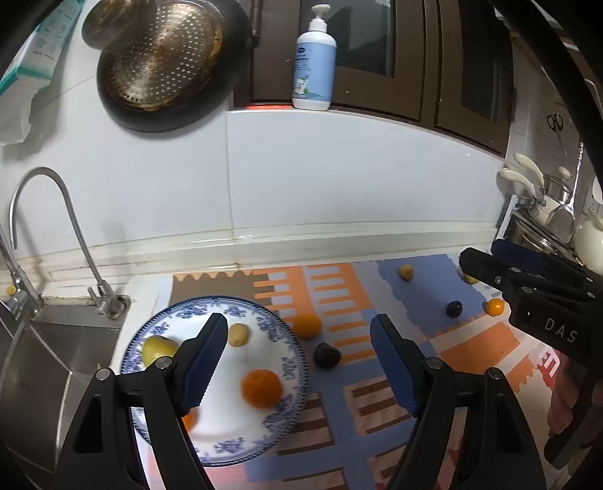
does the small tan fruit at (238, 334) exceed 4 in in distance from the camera Yep
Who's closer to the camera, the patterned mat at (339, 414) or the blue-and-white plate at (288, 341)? The patterned mat, it seems.
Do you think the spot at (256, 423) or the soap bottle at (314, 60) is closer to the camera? It looks like the spot at (256, 423) is nearer.
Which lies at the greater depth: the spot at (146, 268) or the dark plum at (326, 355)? My answer is the spot at (146, 268).
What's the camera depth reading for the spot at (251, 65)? About 10.7 in.
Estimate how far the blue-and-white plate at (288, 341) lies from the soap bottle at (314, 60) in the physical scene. Around 14.7 in, point to point.
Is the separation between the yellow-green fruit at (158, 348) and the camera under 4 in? Nope
